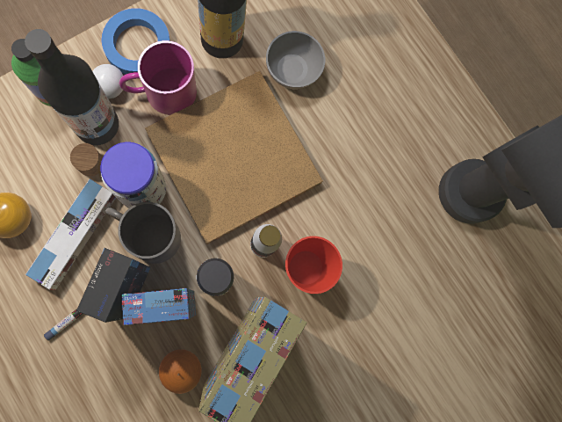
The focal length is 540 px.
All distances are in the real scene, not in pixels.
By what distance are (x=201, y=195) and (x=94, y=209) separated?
17.3 centimetres

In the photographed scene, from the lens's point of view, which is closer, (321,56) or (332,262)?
(332,262)

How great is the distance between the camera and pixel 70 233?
2.754 ft

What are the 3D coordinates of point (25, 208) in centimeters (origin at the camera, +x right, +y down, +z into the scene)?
(-40.2, -0.3, 82.6)

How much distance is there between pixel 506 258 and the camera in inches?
37.32

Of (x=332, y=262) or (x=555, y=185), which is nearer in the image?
(x=555, y=185)

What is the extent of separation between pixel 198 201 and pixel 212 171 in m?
0.06

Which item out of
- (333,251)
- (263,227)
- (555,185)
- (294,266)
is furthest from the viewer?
(294,266)

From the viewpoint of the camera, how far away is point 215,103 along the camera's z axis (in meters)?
0.91

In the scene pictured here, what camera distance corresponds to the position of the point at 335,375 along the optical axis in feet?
2.90

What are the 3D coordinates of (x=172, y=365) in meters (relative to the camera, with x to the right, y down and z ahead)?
(-0.163, 0.232, 0.803)

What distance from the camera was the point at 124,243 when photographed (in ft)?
2.56

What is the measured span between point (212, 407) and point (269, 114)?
0.49m

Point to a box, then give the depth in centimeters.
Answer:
(233, 156), 90.3 centimeters

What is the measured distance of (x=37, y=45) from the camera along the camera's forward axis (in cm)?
61.1

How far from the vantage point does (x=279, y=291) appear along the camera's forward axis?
2.939 ft

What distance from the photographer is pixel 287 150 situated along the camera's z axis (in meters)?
0.92

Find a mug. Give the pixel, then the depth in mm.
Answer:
(164,76), 930 mm

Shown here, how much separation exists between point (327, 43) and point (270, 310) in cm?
52.8
